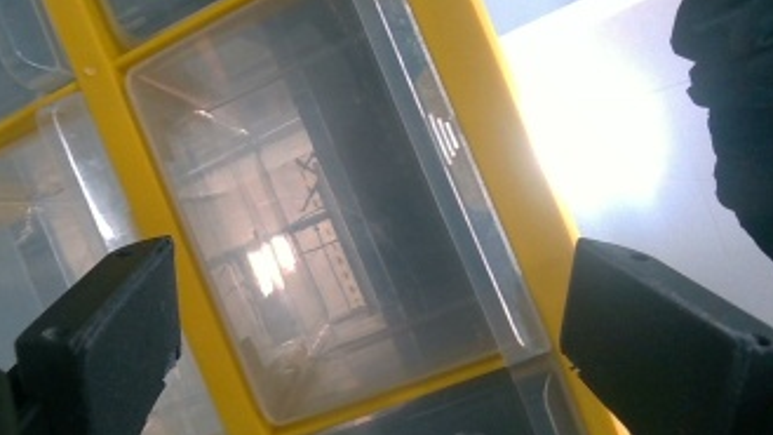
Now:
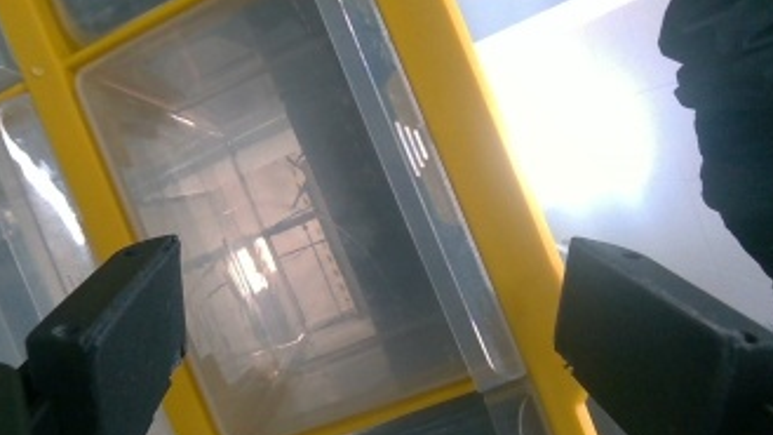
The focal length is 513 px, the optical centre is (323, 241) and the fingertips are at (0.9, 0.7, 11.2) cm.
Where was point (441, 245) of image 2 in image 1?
[472, 228]
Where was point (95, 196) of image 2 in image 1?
[144, 188]
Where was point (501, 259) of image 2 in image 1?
[527, 243]
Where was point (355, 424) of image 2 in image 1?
[388, 400]
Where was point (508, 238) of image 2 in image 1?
[534, 223]
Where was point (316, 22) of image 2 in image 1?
[351, 23]
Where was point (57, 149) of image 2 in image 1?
[108, 144]
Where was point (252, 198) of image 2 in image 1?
[275, 196]
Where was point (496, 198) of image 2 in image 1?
[523, 185]
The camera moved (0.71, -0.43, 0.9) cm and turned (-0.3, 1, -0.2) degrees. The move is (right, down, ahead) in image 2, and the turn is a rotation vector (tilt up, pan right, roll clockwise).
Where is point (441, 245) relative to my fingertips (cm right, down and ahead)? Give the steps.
Same point in image 1: (472, 228)
Lens distortion: small
With the camera's turn undone = (472, 228) rotated by (0.3, -1, 0.2) degrees = (462, 226)
Shift in x = 462 - 441 = 21 px
Pixels from centre = 462 - 323 = 139 px
Depth = (focal length · move right - pixels from centre · move ahead) / shift = (513 · 0.71 - 139 · 0.9) / 21 = (364.23 - 125.1) / 21 = 239.13 / 21 = 11.4 cm
Right of the camera = (x - centre x) · depth / focal length = (441 - 323) · 11.4 / 513 = 2.6 cm
Down from the camera = (y - centre y) · depth / focal length = (245 - 241) · 11.4 / 513 = 0.1 cm
From the fingertips = (right, down, depth) - fingertips = (2.6, 0.1, 11.4) - (0.9, 0.7, 11.2) = (1.7, -0.6, 0.2) cm
Between the fingers? yes
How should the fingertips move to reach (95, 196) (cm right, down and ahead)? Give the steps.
Same point in image 1: (144, 188)
Lens distortion: small
With the camera's turn undone = (144, 188) rotated by (0.3, -1, 0.2) degrees = (134, 184)
Shift in x = 134 - 95 = 39 px
Pixels from centre = 134 - 323 = -189 px
Depth = (focal length · move right - pixels from centre · move ahead) / shift = (513 · 0.71 - (-189) · 0.9) / 39 = (364.23 - (-170.1)) / 39 = 534.33 / 39 = 13.7 cm
Right of the camera = (x - centre x) · depth / focal length = (95 - 323) · 13.7 / 513 = -6.1 cm
Down from the camera = (y - centre y) · depth / focal length = (196 - 241) · 13.7 / 513 = -1.2 cm
From the fingertips = (right, down, depth) - fingertips = (-6.1, -1.2, 13.7) - (0.9, 0.7, 11.2) = (-7.0, -1.9, 2.5) cm
Between the fingers? no
